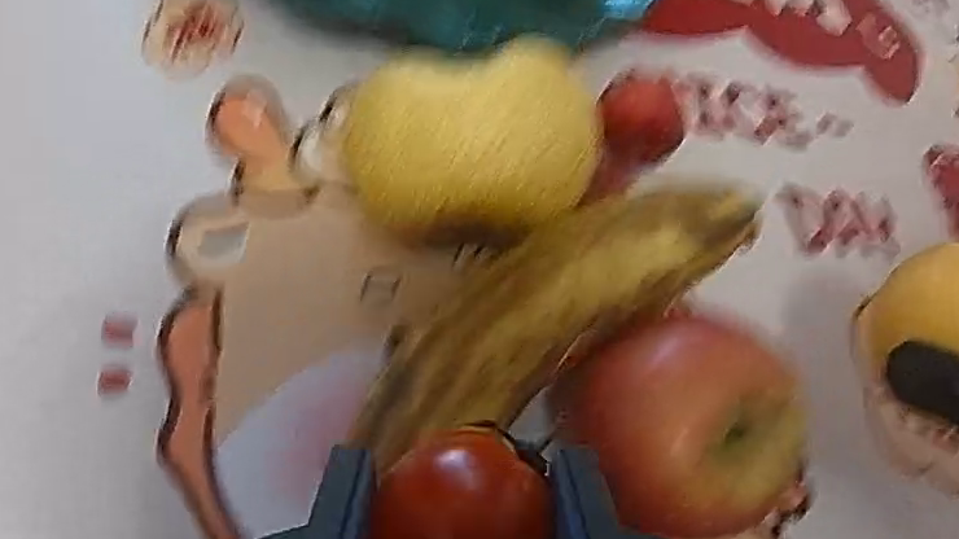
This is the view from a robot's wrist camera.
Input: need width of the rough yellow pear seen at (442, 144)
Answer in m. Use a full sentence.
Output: The width of the rough yellow pear seen at (442, 144) is 0.047 m.
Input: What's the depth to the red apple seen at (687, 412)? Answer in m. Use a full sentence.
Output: The red apple seen at (687, 412) lies at roughly 0.186 m from the camera.
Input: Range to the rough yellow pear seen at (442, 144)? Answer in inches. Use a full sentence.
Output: The distance between the lens and the rough yellow pear seen at (442, 144) is 8.1 in.
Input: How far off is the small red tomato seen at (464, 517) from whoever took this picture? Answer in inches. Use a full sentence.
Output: The small red tomato seen at (464, 517) is at a depth of 4.2 in.
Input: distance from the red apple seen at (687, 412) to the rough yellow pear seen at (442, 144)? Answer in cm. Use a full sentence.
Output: The 3D distance between the red apple seen at (687, 412) and the rough yellow pear seen at (442, 144) comes to 9.2 cm.
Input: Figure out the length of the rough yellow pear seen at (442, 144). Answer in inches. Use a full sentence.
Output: The span of the rough yellow pear seen at (442, 144) along its longest direction is 2.9 in.
